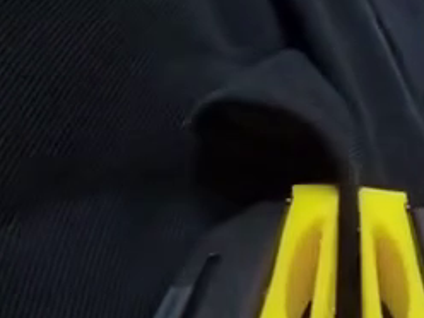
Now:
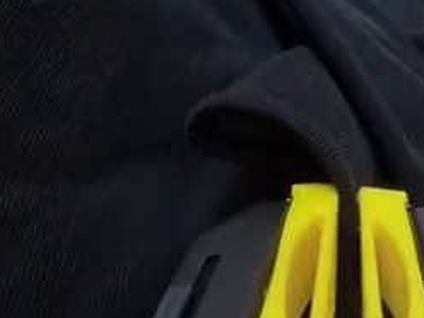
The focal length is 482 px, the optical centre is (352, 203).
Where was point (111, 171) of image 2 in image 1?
[31, 212]
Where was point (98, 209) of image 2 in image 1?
[2, 266]
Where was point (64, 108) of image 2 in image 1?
out of view
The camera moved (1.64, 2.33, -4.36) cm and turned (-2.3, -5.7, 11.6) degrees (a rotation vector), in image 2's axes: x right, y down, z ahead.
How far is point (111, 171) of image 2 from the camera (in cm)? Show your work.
Match in image 1: (31, 212)
Lens distortion: too large to triangulate
Estimated depth ≈ 15.3 cm
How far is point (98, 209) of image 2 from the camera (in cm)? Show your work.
Match in image 1: (2, 266)
Lens distortion: too large to triangulate
Estimated depth ≈ 14.4 cm
